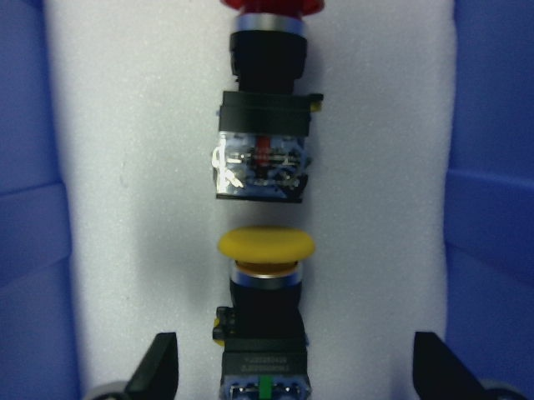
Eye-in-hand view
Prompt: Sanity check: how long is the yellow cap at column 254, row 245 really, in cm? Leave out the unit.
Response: 3.9

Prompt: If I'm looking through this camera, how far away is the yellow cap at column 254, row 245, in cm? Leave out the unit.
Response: 15.4

